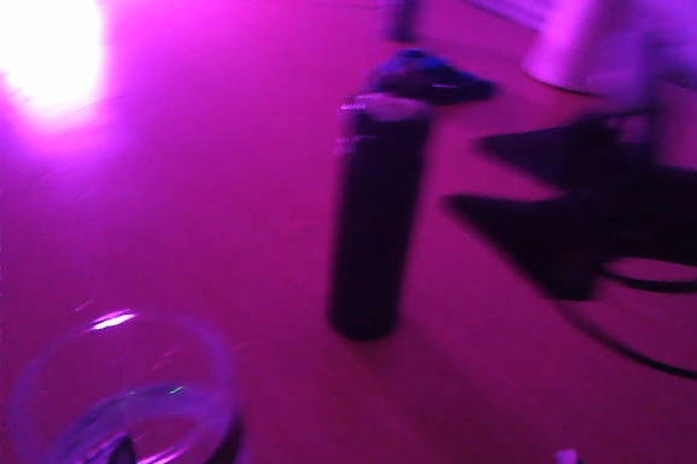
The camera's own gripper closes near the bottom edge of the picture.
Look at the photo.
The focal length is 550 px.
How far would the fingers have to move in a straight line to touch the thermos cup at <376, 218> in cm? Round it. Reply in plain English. Roughly 31 cm.
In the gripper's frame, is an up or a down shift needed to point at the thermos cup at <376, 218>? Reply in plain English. It's down in the gripper's frame.
